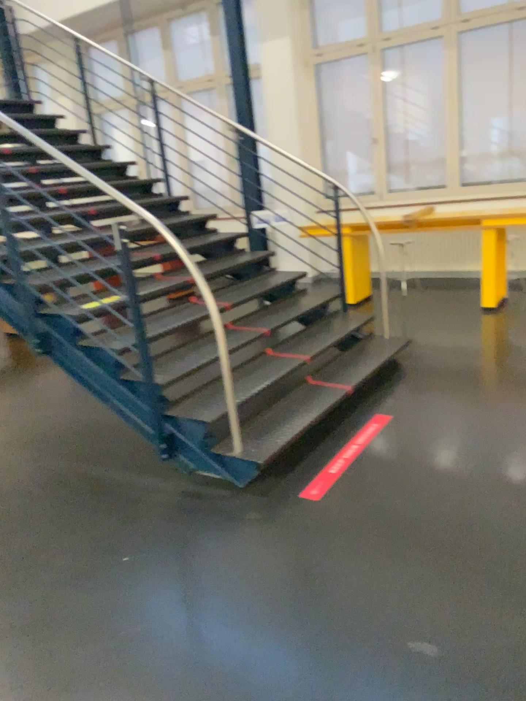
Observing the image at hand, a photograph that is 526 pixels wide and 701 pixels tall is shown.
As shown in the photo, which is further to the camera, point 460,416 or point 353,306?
point 353,306

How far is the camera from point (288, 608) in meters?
2.07

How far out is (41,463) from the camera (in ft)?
11.4

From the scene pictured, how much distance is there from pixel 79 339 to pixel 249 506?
1403 mm

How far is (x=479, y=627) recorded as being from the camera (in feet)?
6.21

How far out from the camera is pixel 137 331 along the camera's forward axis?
2.95m

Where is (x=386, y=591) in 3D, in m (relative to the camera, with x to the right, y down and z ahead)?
(0.45, 0.91, 2.10)

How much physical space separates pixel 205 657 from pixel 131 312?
1.66 m

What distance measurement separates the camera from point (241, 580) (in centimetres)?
224

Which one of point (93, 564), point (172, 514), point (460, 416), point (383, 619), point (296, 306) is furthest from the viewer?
point (296, 306)

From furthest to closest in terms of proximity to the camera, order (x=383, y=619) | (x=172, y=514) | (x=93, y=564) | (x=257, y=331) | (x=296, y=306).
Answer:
(x=296, y=306) > (x=257, y=331) > (x=172, y=514) > (x=93, y=564) > (x=383, y=619)

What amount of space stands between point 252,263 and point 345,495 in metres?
2.43

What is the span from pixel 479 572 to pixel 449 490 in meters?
0.56

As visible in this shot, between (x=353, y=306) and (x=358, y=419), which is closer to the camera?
(x=358, y=419)

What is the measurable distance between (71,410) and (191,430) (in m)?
1.63

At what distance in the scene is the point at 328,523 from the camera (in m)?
2.53

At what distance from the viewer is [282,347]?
156 inches

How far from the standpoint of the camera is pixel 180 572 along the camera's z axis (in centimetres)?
233

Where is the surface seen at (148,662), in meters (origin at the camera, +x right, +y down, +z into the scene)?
(-0.37, 1.05, 1.89)

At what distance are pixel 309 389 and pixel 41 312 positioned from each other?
5.59 ft

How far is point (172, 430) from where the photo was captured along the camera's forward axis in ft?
10.1

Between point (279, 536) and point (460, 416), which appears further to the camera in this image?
point (460, 416)

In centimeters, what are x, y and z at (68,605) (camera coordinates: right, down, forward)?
(-75, 101, 222)
